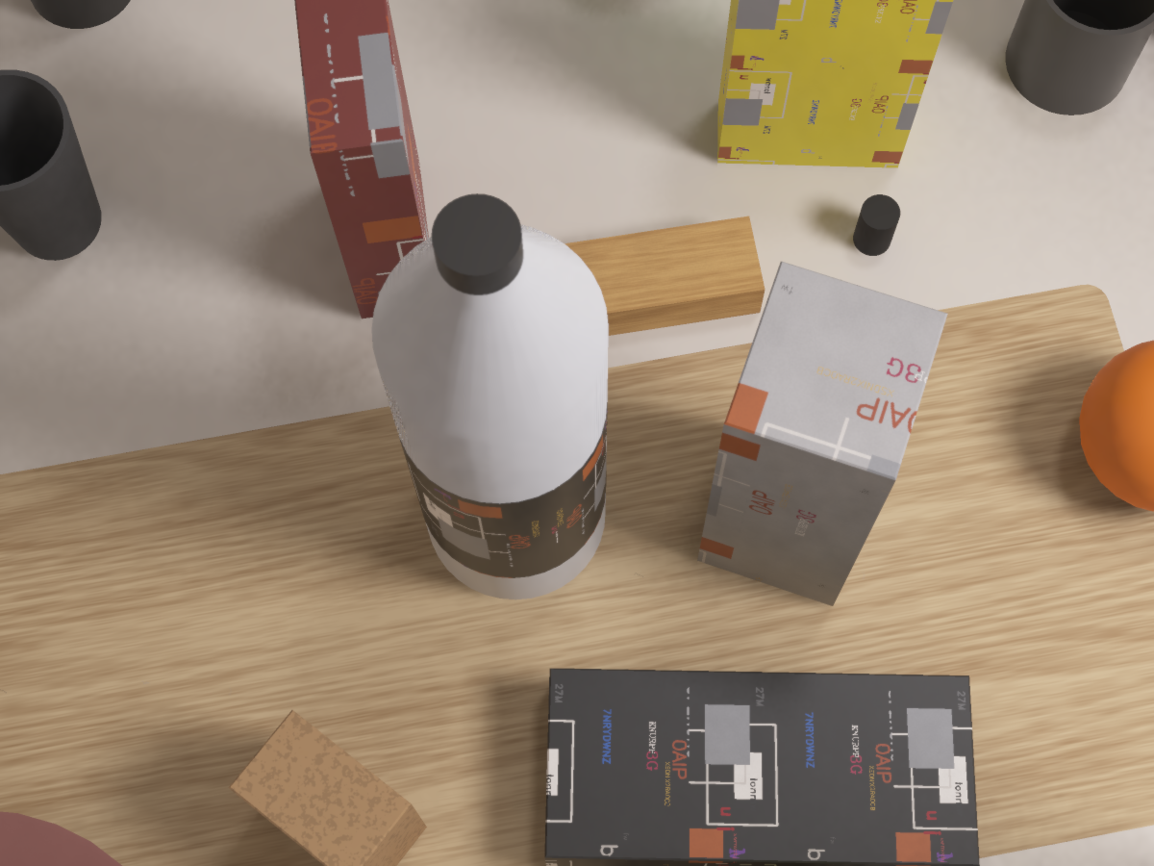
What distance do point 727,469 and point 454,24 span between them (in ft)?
1.191

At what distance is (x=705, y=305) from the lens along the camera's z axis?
0.901 m

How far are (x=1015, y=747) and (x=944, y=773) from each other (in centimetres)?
5.8

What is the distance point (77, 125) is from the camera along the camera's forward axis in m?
0.963

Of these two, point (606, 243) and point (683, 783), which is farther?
point (606, 243)

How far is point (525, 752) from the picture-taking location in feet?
2.778

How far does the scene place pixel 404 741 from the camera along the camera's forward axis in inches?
33.43

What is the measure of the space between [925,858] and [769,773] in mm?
77

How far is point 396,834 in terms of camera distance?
2.557 ft

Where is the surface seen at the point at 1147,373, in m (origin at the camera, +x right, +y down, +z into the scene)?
(0.264, -0.027, 0.831)

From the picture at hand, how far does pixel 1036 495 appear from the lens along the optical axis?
2.910 ft

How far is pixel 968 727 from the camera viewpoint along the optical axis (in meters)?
0.812

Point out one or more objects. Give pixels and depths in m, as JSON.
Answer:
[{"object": "box", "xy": [759, 769], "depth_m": 0.806}]

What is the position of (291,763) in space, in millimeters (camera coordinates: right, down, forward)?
(-122, 142, 770)

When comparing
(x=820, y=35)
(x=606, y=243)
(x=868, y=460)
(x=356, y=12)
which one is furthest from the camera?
(x=606, y=243)

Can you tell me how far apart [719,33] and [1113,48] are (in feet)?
0.683

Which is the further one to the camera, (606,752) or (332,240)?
(332,240)

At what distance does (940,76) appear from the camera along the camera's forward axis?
0.967m
